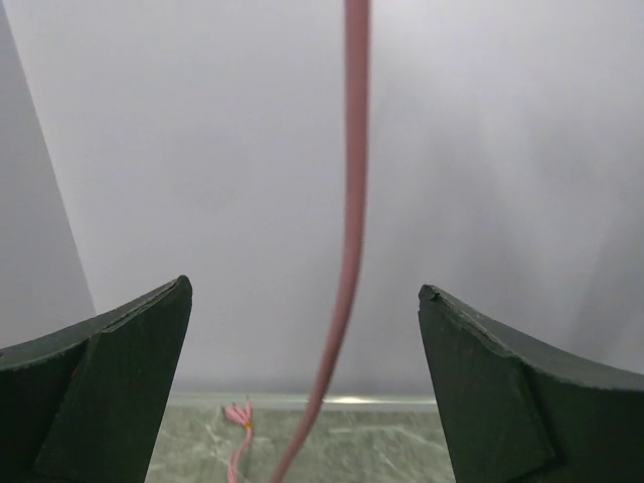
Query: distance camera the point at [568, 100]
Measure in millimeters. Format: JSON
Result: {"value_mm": 486}
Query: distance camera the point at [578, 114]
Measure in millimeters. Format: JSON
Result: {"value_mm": 491}
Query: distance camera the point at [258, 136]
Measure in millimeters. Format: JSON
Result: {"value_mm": 539}
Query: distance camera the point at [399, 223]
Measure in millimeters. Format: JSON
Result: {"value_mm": 557}
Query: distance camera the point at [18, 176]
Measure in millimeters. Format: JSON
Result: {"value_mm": 529}
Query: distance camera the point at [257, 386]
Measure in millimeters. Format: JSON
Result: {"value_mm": 673}
